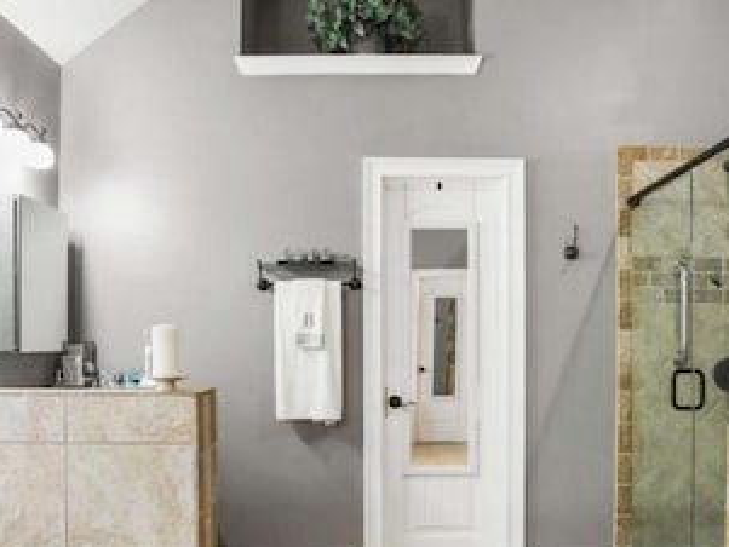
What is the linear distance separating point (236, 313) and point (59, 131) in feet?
3.95

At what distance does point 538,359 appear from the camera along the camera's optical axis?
334 cm

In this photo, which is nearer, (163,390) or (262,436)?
(163,390)

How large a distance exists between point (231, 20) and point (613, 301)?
2239mm

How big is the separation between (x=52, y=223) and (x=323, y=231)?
3.95 ft

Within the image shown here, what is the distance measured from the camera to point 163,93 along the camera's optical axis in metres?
3.53

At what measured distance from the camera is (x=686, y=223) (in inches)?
115

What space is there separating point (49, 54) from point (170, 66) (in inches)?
21.2

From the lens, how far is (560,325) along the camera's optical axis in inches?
132

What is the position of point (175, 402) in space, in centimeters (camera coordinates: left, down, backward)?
(45, 32, -172)

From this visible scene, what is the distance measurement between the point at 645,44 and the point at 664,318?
1335mm

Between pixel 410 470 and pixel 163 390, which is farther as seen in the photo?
pixel 410 470

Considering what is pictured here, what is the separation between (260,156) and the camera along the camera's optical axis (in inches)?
137

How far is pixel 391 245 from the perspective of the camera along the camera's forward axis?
348cm

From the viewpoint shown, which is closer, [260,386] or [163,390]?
[163,390]

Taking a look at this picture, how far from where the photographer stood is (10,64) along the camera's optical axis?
10.3ft

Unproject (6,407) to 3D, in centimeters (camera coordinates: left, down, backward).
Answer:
(86, 33, -174)

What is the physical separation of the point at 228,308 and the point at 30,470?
1.75 metres

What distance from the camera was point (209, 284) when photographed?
11.3 feet

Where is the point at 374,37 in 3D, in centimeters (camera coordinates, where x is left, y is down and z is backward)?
(-5, -108, -347)

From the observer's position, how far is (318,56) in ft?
11.3
